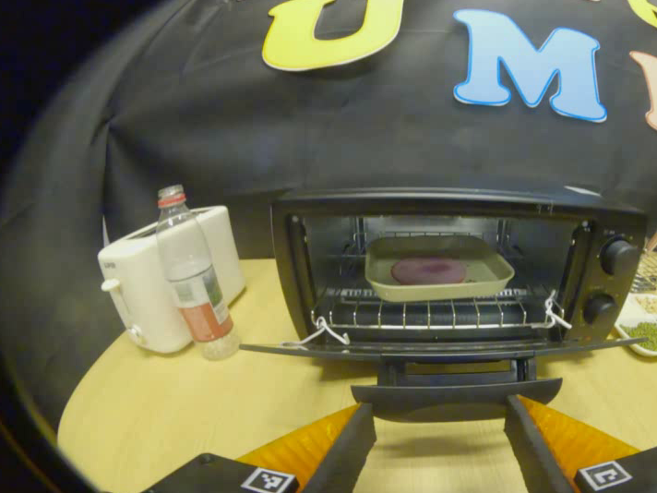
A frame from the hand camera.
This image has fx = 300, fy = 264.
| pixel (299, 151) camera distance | 57.0 centimeters. |
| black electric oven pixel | (448, 214) |
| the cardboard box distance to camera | Cardboard box not visible. |
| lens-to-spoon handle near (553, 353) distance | Not visible. |
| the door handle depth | 12.9 centimeters. |
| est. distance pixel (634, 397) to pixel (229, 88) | 89.8 centimeters. |
